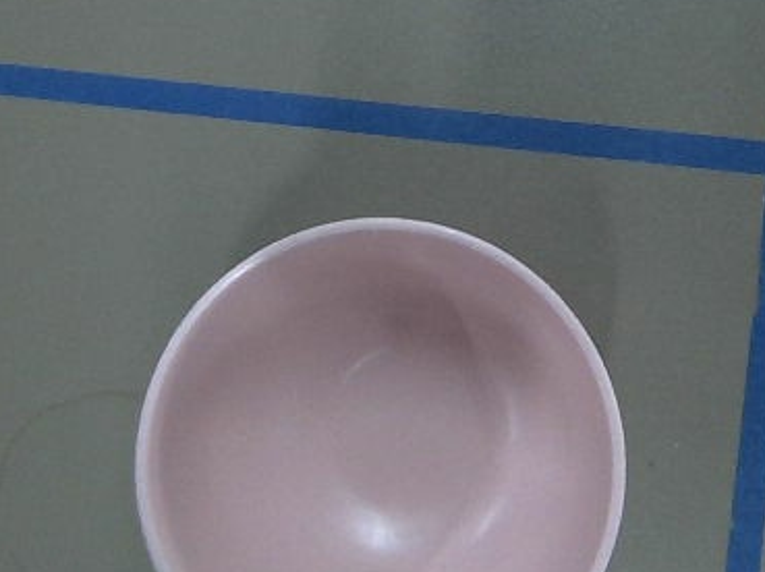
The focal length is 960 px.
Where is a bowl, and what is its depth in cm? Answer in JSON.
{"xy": [380, 475], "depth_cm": 29.2}
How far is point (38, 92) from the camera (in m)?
0.305
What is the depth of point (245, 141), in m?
0.301
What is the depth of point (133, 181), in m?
0.303
